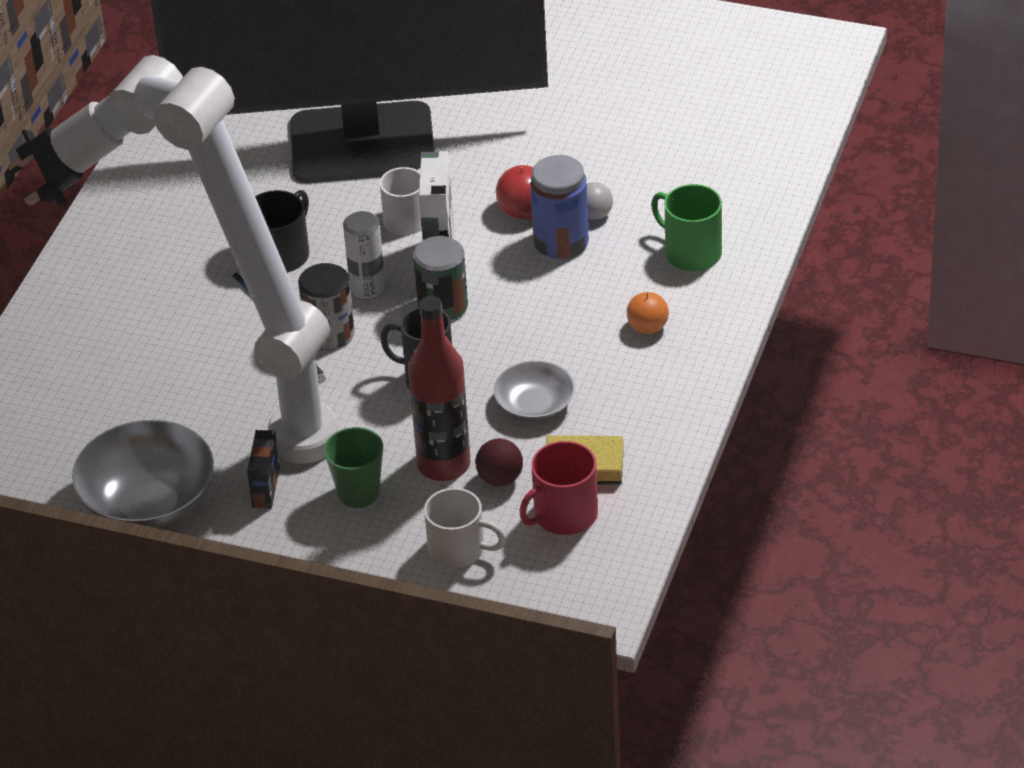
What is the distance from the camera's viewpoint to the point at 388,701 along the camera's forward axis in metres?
4.51

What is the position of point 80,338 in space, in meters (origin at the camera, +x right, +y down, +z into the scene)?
(-0.632, -0.067, 4.978)

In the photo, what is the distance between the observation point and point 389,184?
16.776 feet

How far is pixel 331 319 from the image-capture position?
489.1cm

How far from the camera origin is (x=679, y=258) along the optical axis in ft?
16.45

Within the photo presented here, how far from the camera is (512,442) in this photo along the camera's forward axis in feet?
15.44

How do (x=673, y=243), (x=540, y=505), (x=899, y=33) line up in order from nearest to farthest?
(x=540, y=505) → (x=673, y=243) → (x=899, y=33)

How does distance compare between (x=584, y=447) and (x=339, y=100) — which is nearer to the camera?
(x=584, y=447)

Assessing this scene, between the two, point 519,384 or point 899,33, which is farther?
point 899,33

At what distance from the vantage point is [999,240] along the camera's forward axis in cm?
563.3

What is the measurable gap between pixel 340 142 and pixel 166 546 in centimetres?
102.5

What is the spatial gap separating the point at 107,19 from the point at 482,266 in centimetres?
181.4

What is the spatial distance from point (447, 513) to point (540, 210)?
22.52 inches

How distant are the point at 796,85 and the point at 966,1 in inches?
11.65

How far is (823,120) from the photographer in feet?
17.26

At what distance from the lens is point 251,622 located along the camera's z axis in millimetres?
4490

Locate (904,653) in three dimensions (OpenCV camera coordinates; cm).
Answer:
(61.8, 42.4, 535.0)
